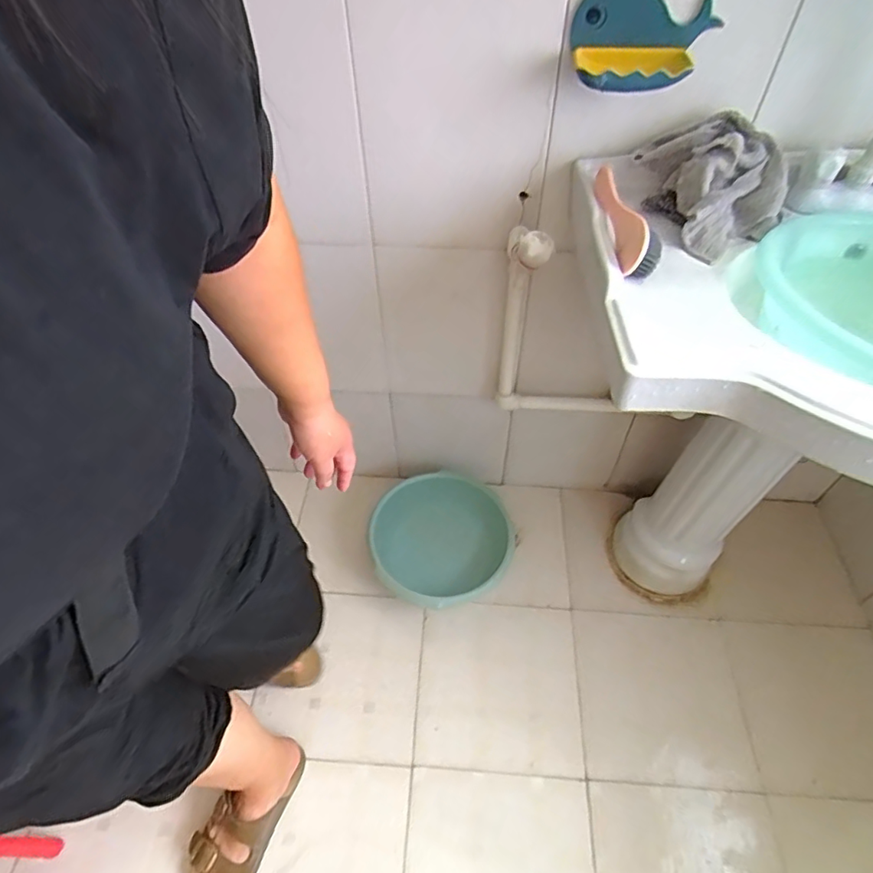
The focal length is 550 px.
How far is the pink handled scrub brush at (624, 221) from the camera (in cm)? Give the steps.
Opposite edges: (606, 165), (644, 279)
Actual span across the view ≈ 13.8 cm
Span in the image = √((644 - 606)² + (279 - 165)²) = 120 px
Depth = focal length · actual span / span in the image = 550 · 13.8 / 120 = 63.2 cm
